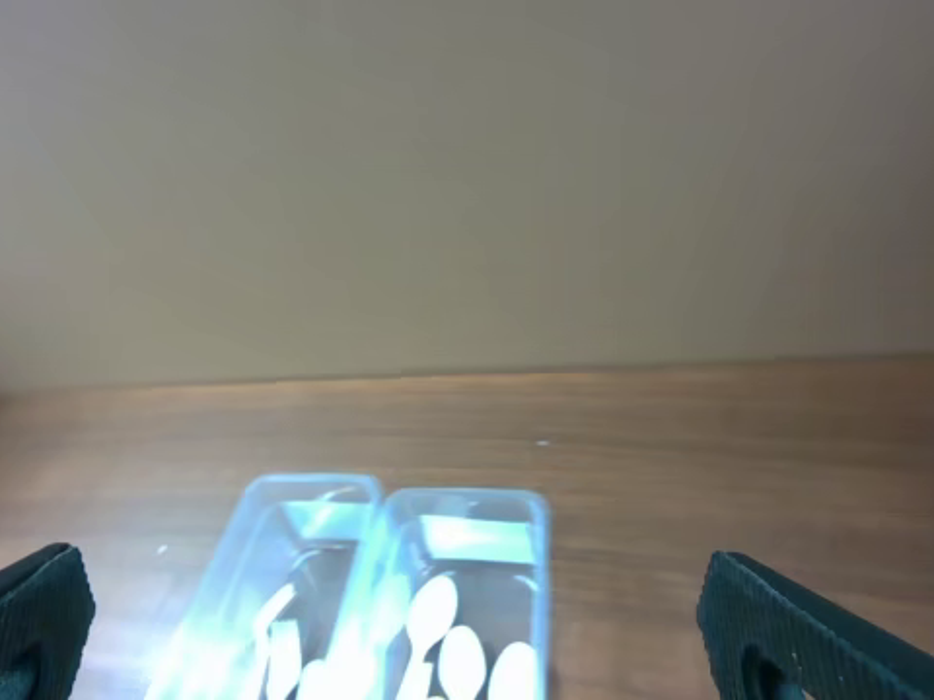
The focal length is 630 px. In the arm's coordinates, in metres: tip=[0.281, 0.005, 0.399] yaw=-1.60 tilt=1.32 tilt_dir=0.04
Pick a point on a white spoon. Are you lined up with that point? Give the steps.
White spoon: pixel (464, 664)
Where the gripper would land, going straight down: below the image
Error right in the image ≈ -0.054 m
Error up in the image ≈ 0.168 m
Image right, in the arm's axes = (cos(yaw), sin(yaw)) = (cos(-1.60), sin(-1.60)) = (-0.029, -1.000)
Image up, in the arm's axes = (-sin(yaw), cos(yaw)) = (1.000, -0.029)
Move = error right * image right + error up * image up = -0.054 * (-0.029, -1.000) + 0.168 * (1.000, -0.029) = (0.170, 0.049) m
Target = tip + move = (0.281, 0.005) + (0.170, 0.049) = (0.451, 0.054) m
Length of the move = sqrt(0.170^2 + 0.049^2) = 0.177 m
Lined up (within 0.02 m)? 0.177 >= 0.02, so no
